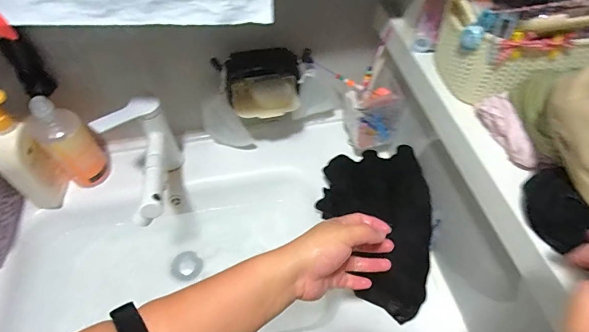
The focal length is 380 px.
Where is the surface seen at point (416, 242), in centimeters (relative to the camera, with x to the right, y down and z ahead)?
(17.7, 11.1, 55.9)

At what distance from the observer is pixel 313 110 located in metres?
0.76

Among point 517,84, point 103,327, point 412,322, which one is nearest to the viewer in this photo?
point 103,327

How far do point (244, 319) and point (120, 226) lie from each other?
49.9cm

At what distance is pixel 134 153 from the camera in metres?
0.73

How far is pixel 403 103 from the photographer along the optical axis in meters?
0.65

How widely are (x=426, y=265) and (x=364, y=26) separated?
44.2 cm

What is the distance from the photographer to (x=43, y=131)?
1.919 ft

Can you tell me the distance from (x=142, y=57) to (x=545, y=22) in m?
0.69

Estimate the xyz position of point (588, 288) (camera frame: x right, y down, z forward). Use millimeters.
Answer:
(180, 75, 236)

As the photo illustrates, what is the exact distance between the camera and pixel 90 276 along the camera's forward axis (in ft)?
2.29

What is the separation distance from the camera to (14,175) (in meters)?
0.61

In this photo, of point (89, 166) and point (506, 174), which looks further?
point (89, 166)

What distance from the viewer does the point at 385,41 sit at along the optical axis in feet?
2.06

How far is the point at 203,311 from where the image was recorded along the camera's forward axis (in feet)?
1.04

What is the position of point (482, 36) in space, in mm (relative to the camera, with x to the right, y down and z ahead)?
(196, -136, 402)

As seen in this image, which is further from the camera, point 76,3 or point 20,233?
point 20,233

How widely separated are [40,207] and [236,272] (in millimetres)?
532

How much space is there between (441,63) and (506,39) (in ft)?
0.39

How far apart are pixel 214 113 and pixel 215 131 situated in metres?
0.04

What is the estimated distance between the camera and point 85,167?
0.65 meters

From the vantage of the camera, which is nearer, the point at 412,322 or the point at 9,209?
the point at 412,322

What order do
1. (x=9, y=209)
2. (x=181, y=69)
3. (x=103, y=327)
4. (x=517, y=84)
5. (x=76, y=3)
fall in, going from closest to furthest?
(x=103, y=327), (x=76, y=3), (x=517, y=84), (x=9, y=209), (x=181, y=69)
